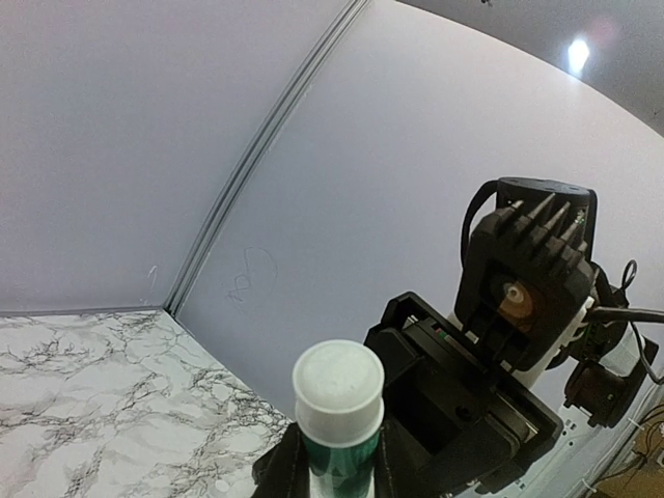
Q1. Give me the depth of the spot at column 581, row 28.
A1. around 62.0 inches

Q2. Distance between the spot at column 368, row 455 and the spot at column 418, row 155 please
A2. around 26.2 inches

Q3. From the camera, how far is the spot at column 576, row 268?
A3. around 2.8 inches

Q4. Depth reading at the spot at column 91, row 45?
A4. around 13.2 inches

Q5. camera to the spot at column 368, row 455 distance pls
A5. around 2.9 inches

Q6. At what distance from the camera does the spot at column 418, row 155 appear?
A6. around 26.4 inches

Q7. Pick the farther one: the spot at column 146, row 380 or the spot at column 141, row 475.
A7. the spot at column 146, row 380

